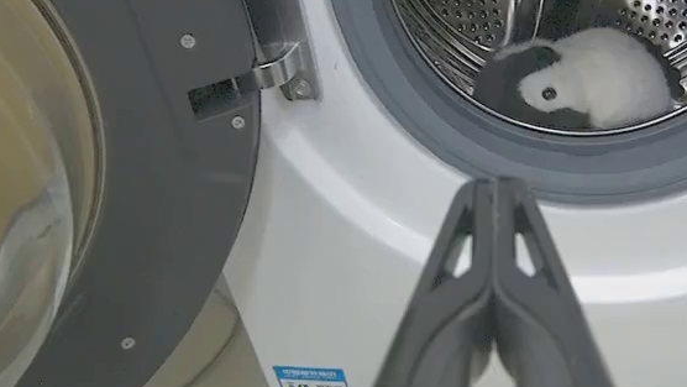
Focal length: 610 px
Checking: how far is the plush toy @ (586, 84) from my camera right now?
=> 21.3 inches
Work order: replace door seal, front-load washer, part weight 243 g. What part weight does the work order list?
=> 243 g
how far between the surface at (140, 213) and the plush toy @ (586, 84)
=> 15.3 inches
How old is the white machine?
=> The photo can't show its age.
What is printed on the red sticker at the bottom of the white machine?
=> The sticker is blue and white, not red.
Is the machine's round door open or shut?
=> The round door is open, swung out to the left.
